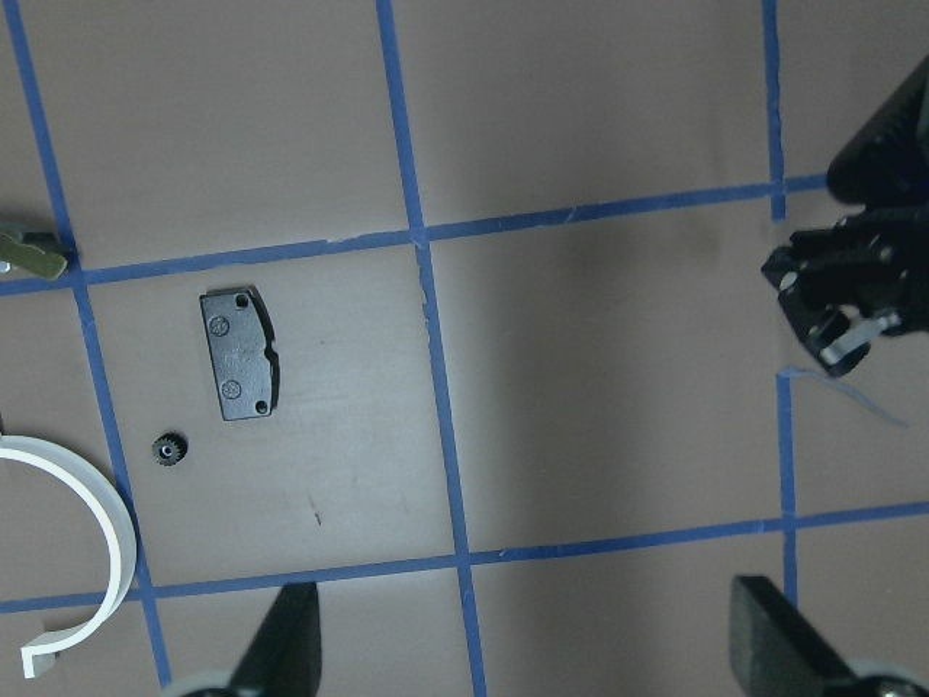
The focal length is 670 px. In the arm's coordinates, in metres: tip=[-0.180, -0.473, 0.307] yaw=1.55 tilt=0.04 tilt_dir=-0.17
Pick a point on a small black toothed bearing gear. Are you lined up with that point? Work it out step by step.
Small black toothed bearing gear: at (169, 449)
Spot straight below the gripper: (492, 363)
Gap right in the image ≈ -0.232 m
Gap up in the image ≈ -0.057 m
Image right, in the arm's axes = (cos(yaw), sin(yaw)) = (cos(1.55), sin(1.55)) = (0.021, 1.000)
Image up, in the arm's axes = (-sin(yaw), cos(yaw)) = (-1.000, 0.021)
Move = gap right · image right + gap up · image up = -0.232 · (0.021, 1.000) + (-0.057) · (-1.000, 0.021) = (0.052, -0.233) m
Target = tip + move = (-0.180, -0.473) + (0.052, -0.233) = (-0.128, -0.706) m
Length of the move = √(0.052² + (-0.233)²) = 0.239 m
Lined up (within 0.02 m)? 0.239 ≥ 0.02, so no
